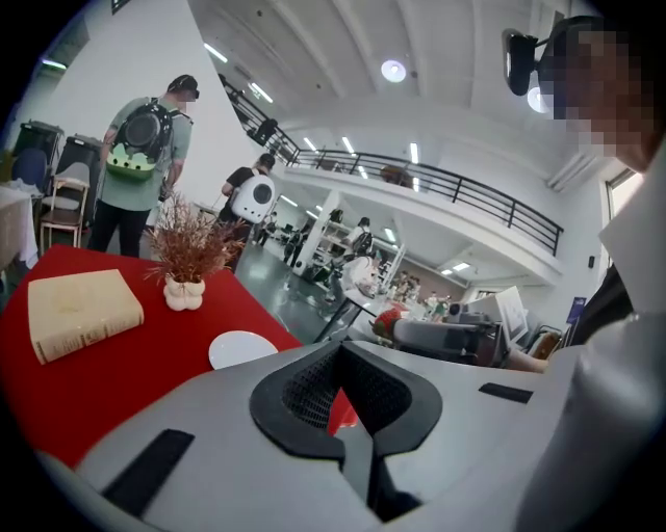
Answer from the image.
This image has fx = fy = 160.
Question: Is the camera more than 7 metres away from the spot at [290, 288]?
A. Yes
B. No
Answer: B.

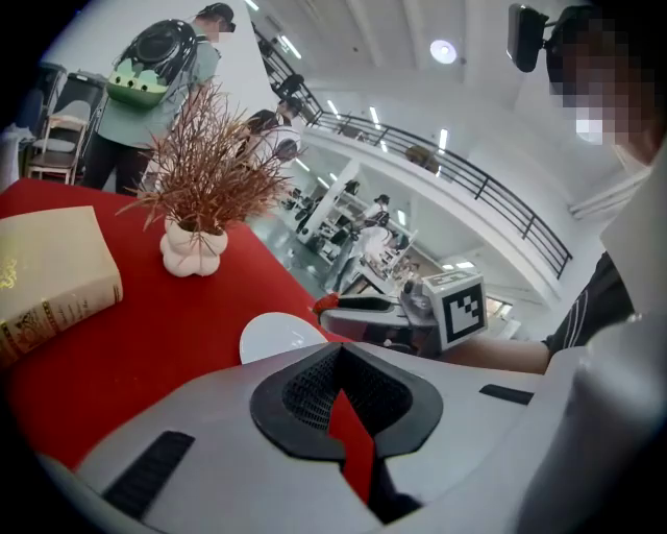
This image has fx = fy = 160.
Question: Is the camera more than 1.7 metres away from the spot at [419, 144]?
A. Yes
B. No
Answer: A.

